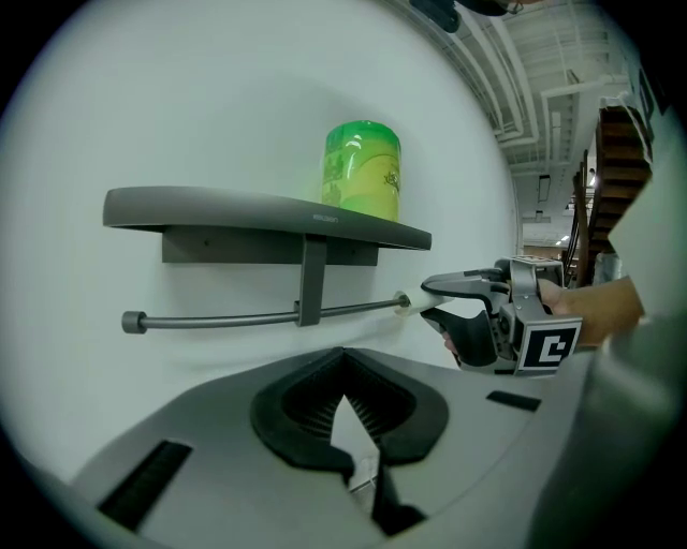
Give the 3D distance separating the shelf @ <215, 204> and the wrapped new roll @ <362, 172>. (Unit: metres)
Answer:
0.115 metres
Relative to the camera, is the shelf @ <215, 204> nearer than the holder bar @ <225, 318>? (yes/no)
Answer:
yes
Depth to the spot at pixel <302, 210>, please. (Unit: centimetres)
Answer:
9.1 centimetres
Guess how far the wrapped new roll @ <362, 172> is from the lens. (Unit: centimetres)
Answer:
12.7 centimetres
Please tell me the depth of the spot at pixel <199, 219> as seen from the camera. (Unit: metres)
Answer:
0.063 metres
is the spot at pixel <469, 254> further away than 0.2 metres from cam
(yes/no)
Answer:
yes
